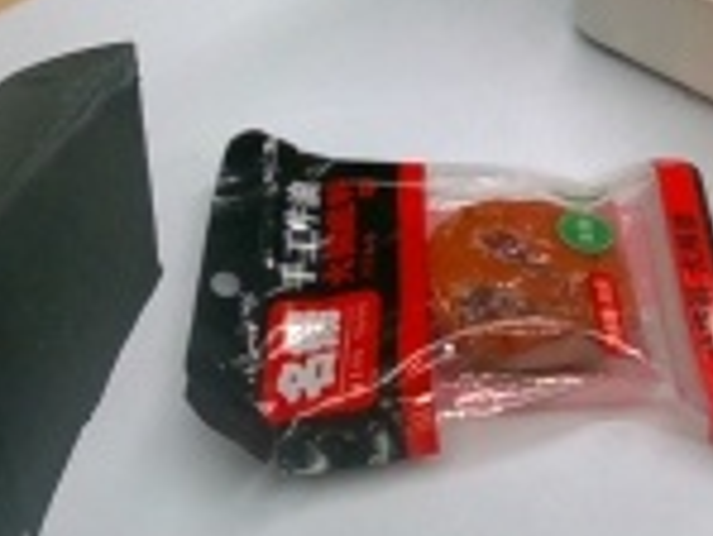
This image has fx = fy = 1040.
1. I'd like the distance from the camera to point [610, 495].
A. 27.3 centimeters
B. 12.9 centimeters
A.
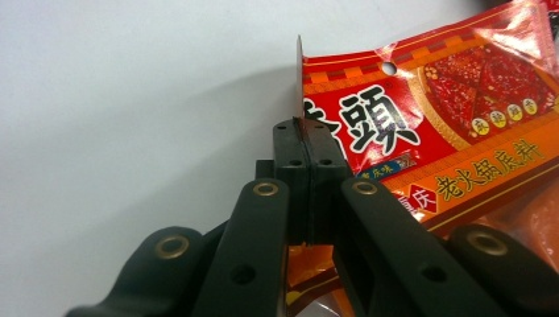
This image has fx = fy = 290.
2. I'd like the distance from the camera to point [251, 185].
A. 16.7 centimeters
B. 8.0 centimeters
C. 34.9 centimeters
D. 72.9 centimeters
B.
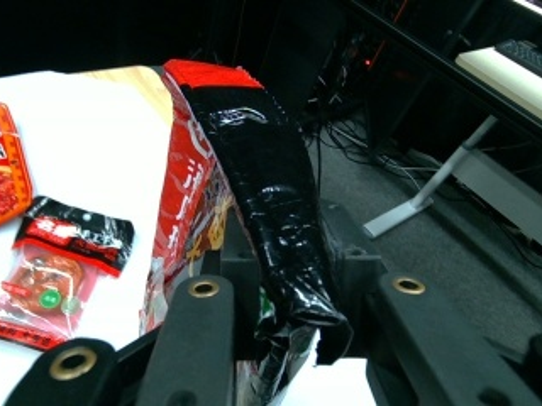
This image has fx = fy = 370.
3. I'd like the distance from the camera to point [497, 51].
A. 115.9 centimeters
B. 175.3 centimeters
A.
